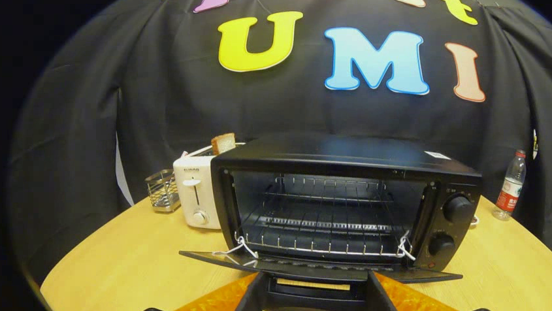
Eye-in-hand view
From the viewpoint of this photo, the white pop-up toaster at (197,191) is 33.8 centimeters away.
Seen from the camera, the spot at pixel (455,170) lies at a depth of 16.5 centimeters.
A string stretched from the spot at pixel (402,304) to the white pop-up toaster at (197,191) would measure 33.7 centimeters.
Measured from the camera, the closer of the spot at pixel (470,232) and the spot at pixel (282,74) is the spot at pixel (470,232).
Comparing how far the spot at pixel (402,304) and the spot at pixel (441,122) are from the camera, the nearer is the spot at pixel (402,304).
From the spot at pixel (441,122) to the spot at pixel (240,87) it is 66.6 centimeters.
